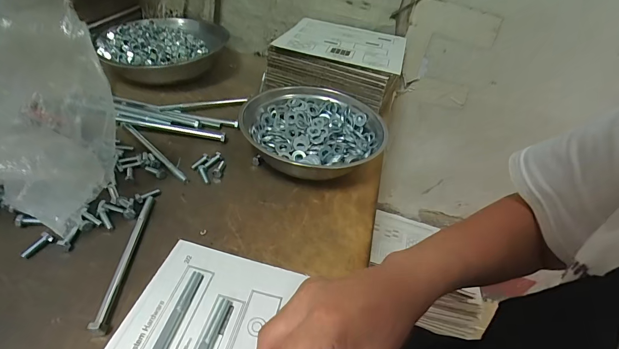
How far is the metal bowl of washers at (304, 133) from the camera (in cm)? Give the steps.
Edges: (241, 131), (388, 131)
True size ≈ 23.3 cm
Size in the image = 388 − 241 = 147 px
Focal length ≈ 330 px
Distance from the camera = focal length × true size / size in the image = 330 × 23.3 / 147 = 52.3 cm
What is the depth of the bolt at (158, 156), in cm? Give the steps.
Edges: (123, 122), (187, 182)
True size ≈ 12.9 cm
Size in the image = √((187 − 123)² + (182 − 122)²) = 88 px
Distance from the camera = focal length × true size / size in the image = 330 × 12.9 / 88 = 48.4 cm
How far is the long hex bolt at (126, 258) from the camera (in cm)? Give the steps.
Edges: (155, 200), (94, 334)
True size ≈ 15.9 cm
Size in the image = √((155 − 94)² + (334 − 200)²) = 147 px
Distance from the camera = focal length × true size / size in the image = 330 × 15.9 / 147 = 35.7 cm
